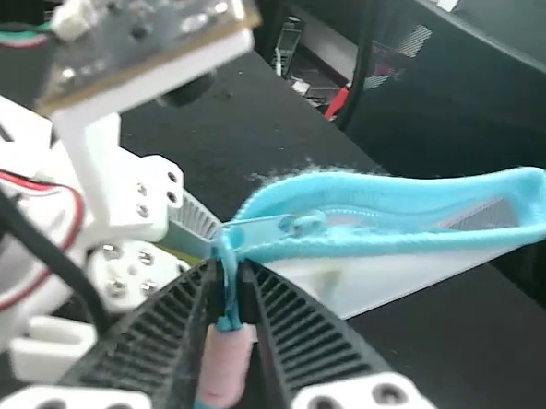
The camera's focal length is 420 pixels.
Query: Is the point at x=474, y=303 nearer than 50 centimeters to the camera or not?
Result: yes
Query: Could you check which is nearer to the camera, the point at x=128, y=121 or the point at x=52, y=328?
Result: the point at x=52, y=328
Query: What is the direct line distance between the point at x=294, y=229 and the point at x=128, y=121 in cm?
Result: about 35.8 centimeters
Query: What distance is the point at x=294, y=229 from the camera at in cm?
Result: about 15.3 centimeters
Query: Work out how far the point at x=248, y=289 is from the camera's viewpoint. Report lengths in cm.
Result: about 11.9 centimeters
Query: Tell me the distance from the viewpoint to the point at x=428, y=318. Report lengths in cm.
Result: about 38.8 centimeters
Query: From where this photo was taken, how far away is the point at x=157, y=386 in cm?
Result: about 8.1 centimeters
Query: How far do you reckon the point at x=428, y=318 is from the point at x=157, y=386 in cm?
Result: about 35.5 centimeters
